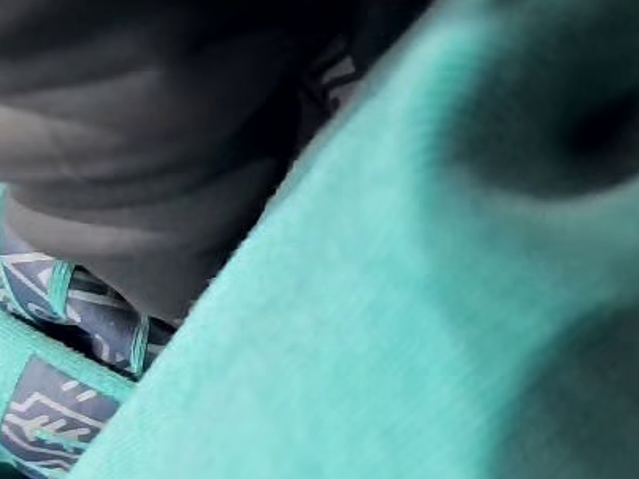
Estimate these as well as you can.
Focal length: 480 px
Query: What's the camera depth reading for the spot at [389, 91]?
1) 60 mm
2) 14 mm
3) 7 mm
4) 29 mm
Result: 1
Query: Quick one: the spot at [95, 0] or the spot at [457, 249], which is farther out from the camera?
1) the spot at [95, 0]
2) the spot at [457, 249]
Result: 1
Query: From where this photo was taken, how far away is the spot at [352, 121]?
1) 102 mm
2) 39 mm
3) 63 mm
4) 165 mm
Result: 3
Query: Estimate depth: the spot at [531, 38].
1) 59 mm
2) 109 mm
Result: 1
